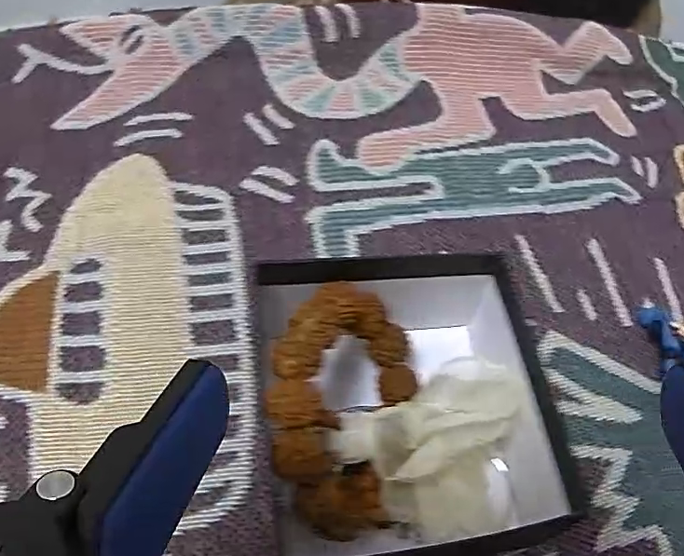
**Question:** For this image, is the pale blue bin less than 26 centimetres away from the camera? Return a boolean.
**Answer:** not in the image

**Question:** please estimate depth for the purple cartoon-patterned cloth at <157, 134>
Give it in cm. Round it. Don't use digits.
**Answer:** thirty-four centimetres

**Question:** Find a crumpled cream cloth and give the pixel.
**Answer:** <446, 432>

